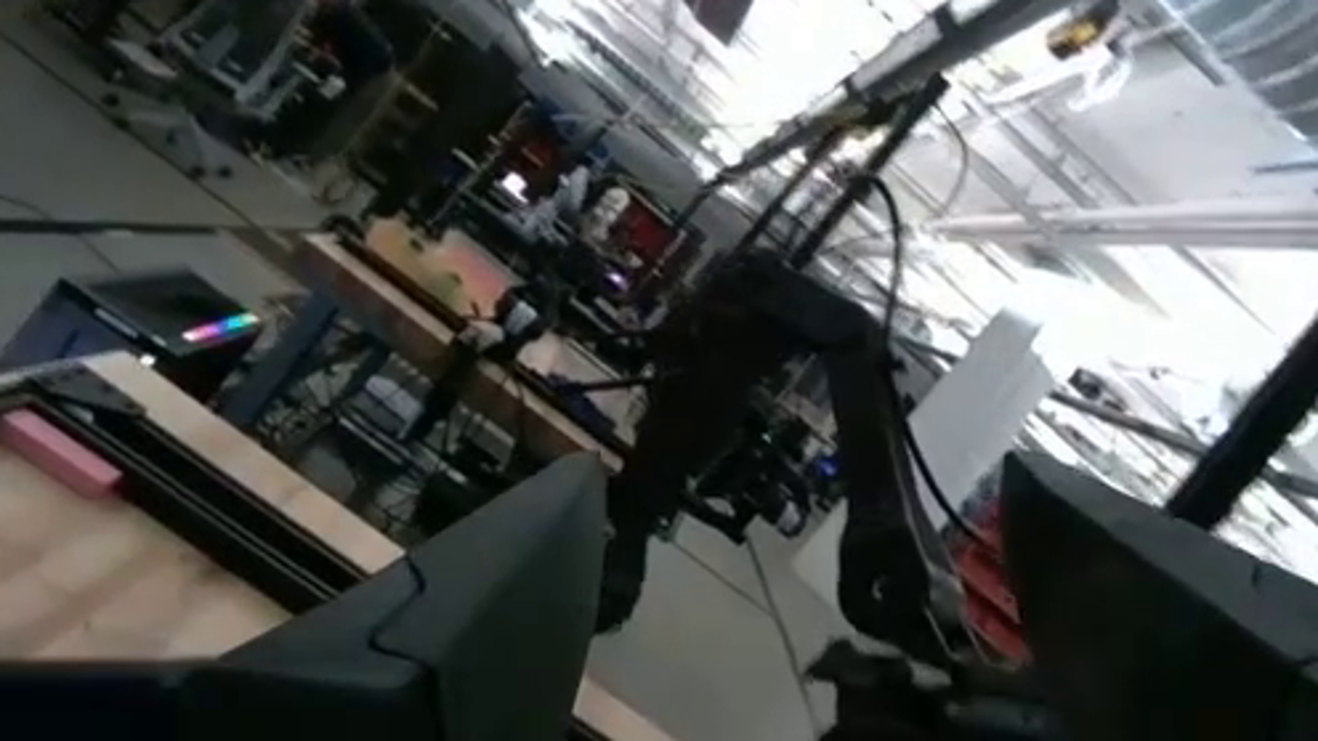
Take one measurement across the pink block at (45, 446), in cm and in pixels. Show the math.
Physical size ≈ 8.1 cm
Opposite edges: (0, 417), (113, 491)
Apparent size = √((113 − 0)² + (491 − 417)²) = 135 px
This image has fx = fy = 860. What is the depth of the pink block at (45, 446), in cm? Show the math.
Distance = focal length × physical size ÷ apparent size = 860 × 8.1 ÷ 135 = 51.6 cm
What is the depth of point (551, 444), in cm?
162.9
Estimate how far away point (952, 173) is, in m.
5.119
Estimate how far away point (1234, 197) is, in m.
3.532
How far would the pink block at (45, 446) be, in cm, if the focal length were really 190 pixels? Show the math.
Distance = focal length × physical size ÷ apparent size = 190 × 8.1 ÷ 135 = 11.4 cm
